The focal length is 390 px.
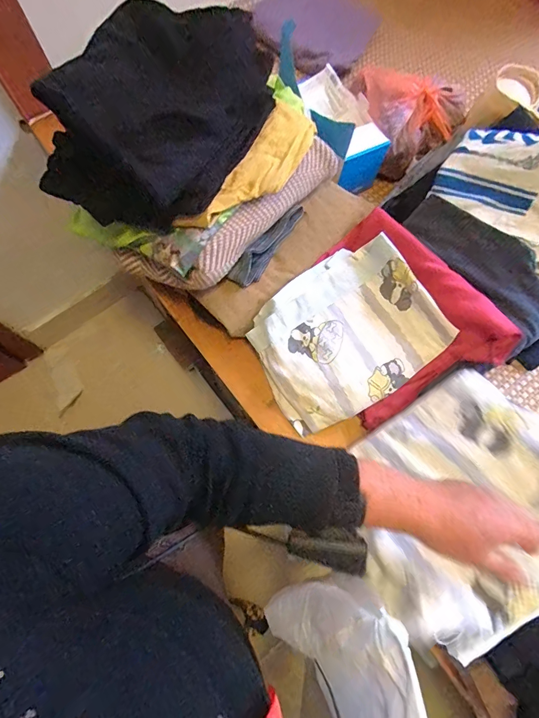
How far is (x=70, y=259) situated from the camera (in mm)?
1163

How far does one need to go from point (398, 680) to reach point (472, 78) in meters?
1.045

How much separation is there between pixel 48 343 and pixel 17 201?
518 millimetres

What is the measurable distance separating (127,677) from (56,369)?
1.375 metres

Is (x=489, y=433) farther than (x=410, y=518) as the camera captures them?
Yes

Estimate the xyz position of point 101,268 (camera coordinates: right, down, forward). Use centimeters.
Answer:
(-53.2, -28.4, 124.1)

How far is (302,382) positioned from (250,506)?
10.24 inches

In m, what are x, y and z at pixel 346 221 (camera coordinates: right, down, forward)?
(0.122, -0.218, 0.626)

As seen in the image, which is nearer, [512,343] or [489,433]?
[489,433]

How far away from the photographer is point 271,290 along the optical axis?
0.605 meters

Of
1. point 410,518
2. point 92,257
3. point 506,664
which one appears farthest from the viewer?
point 92,257

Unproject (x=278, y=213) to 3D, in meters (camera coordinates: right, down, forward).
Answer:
(0.013, -0.214, 0.578)

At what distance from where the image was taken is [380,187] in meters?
0.756

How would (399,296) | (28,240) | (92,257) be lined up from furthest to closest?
(92,257)
(28,240)
(399,296)

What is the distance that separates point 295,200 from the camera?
1.957 ft

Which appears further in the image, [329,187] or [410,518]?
[329,187]

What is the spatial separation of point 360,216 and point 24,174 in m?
0.759

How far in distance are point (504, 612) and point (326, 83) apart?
2.656ft

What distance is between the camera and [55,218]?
1036mm

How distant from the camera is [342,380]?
57.4 cm

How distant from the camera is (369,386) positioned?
1.877 ft

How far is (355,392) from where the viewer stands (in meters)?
0.574

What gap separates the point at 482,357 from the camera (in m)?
0.534
